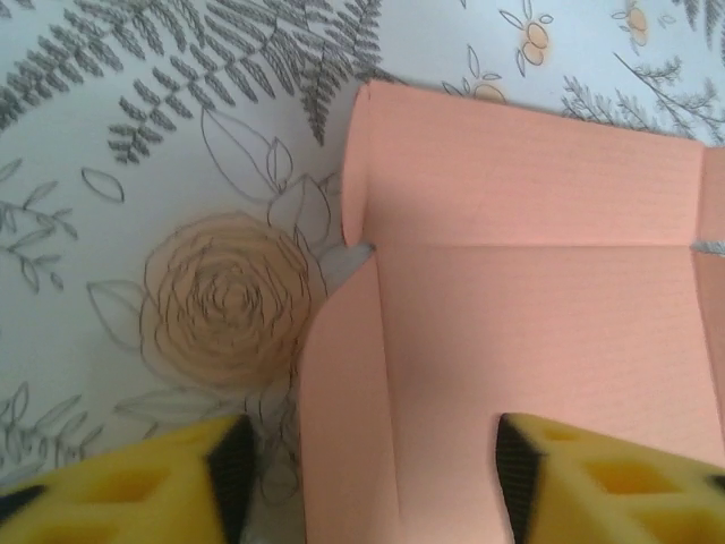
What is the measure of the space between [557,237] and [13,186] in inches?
5.65

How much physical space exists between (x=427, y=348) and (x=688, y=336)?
11.7 centimetres

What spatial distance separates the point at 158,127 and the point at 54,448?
68mm

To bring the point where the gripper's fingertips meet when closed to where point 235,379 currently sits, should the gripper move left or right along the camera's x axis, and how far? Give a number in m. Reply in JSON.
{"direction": "left", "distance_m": 0.031}

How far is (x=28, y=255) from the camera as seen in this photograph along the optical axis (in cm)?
8.4

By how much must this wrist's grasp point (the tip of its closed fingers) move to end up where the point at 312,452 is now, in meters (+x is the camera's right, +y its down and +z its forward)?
(-0.014, 0.007, 0.007)

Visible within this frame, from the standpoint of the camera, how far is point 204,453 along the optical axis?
0.073 metres

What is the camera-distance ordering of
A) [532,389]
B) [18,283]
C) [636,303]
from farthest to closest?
[636,303] → [532,389] → [18,283]

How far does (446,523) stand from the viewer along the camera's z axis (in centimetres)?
11.3

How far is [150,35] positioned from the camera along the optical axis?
9.8cm

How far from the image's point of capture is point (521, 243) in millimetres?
137

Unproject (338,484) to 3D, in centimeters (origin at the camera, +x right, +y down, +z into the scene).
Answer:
(-0.7, 4.9, 10.3)

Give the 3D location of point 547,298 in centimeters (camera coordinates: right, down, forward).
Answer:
(5.7, 0.8, 13.8)

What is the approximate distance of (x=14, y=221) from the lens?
0.274ft

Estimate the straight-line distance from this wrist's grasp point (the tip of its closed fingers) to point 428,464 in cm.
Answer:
2.9

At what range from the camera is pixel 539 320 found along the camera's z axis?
0.446ft

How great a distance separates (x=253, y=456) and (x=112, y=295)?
0.146 ft

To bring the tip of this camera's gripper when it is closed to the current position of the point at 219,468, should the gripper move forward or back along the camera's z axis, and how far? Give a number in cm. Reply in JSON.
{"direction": "back", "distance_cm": 1.8}

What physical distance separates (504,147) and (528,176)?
12 millimetres

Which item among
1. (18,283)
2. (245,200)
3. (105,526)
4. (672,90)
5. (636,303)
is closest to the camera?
(105,526)

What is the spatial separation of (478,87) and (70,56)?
0.108m

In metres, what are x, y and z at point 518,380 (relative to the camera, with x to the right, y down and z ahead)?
(0.045, 0.032, 0.129)

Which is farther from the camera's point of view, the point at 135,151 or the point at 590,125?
the point at 590,125

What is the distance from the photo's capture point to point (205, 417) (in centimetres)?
9.3

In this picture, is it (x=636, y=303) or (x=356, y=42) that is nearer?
(x=356, y=42)

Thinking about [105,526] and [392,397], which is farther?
[392,397]

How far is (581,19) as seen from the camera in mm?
164
